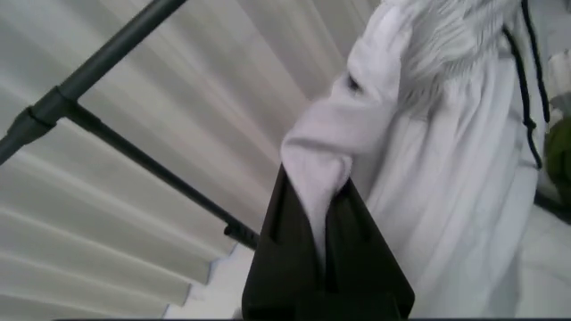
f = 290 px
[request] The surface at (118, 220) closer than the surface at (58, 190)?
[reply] no
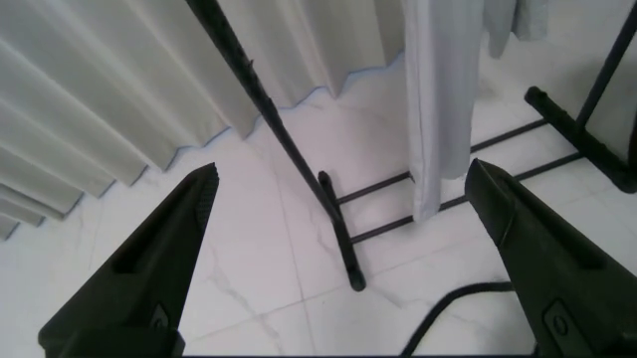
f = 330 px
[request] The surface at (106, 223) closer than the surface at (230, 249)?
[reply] no
